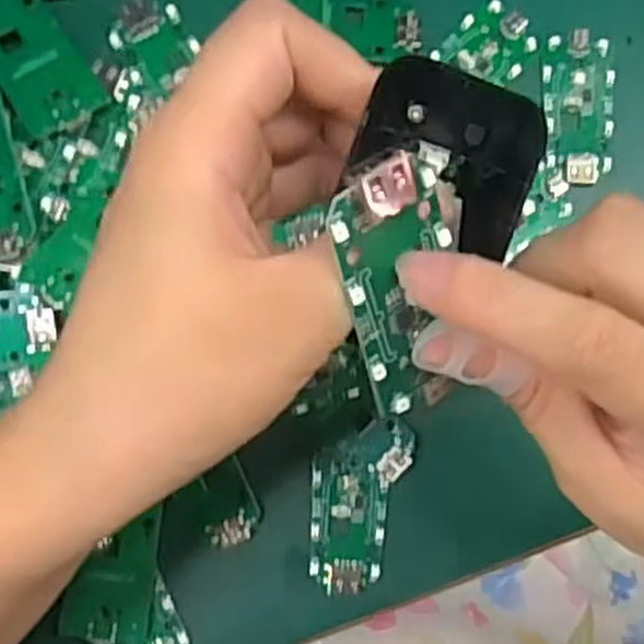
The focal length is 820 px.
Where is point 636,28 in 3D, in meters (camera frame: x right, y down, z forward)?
(0.138, -0.125, 0.357)

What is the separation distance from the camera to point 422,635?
35.1cm

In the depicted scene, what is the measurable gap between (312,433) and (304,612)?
2.92 inches

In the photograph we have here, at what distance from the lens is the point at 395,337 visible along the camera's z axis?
0.646 ft

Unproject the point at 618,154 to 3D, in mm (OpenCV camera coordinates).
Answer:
(129, -71, 350)

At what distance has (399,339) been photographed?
0.197 metres

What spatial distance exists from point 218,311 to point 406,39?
0.218 metres

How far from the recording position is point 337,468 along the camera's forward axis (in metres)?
0.336

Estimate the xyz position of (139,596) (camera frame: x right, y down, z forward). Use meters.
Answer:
(-0.070, 0.110, 0.330)

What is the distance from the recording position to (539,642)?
1.224 feet

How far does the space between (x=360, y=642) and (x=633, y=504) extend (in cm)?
19.0

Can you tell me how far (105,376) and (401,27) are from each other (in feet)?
0.763

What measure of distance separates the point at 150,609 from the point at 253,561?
0.143 feet

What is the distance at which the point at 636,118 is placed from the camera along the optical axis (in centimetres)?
35.2

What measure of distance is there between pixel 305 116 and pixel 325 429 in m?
0.152

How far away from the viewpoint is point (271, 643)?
332mm

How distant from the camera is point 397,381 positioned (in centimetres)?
20.0

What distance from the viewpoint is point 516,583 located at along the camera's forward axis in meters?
0.402
